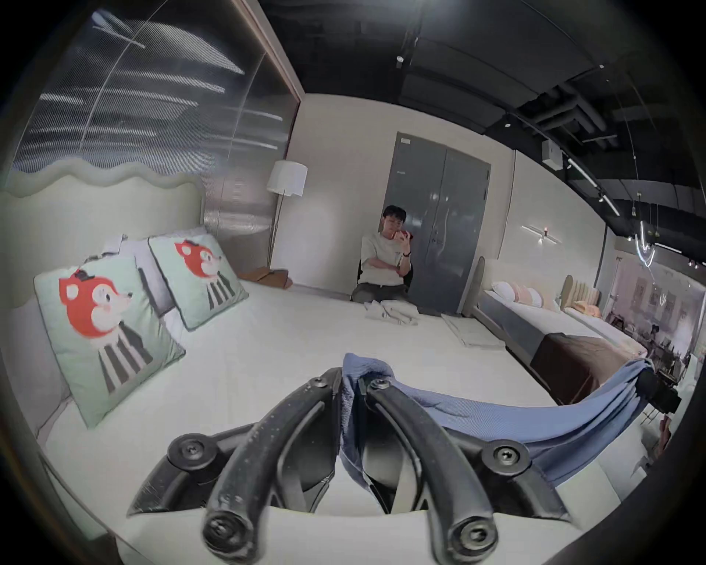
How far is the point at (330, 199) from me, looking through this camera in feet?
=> approximately 8.2 feet
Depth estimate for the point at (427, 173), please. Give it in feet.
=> approximately 7.9 feet
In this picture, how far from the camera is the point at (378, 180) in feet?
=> approximately 8.0 feet
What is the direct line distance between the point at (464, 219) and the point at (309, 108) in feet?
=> approximately 8.7 feet
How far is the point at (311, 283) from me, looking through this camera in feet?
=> approximately 9.2 feet
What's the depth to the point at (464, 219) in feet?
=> approximately 8.4 feet
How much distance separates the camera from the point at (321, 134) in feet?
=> approximately 7.5 feet
